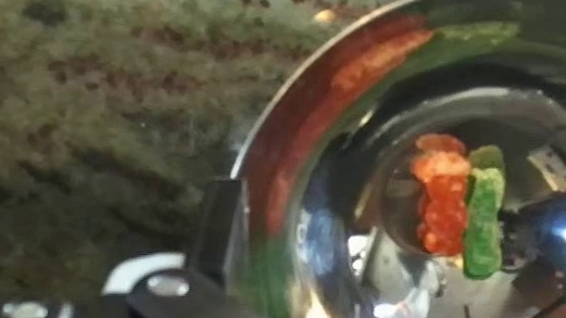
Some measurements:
depth reading for point [114, 112]: 8.8 inches
point [173, 154] or point [209, 288] farther away: point [173, 154]
distance camera to the speckled stone tabletop seen at [38, 1]: 8.6 inches
est. distance the speckled stone tabletop seen at [38, 1] to point [195, 179]: 2.6 inches
point [198, 113] depth: 8.9 inches
